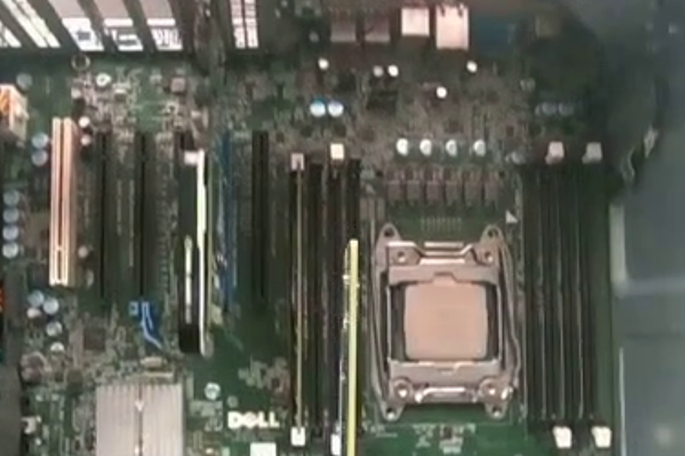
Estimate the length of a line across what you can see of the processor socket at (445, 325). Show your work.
Real span ≈ 8.3 cm
Opposite edges: (445, 243), (445, 402)
Span in the image = 402 − 243 = 159 px
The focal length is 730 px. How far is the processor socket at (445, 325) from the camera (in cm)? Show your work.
Depth = focal length × real span ÷ span in the image = 730 × 8.3 ÷ 159 = 38.1 cm
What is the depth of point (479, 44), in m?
0.391
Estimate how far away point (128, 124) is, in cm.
38.4
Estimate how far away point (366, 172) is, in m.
0.387
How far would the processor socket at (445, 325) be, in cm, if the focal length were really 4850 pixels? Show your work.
Depth = focal length × real span ÷ span in the image = 4850 × 8.3 ÷ 159 = 253.2 cm
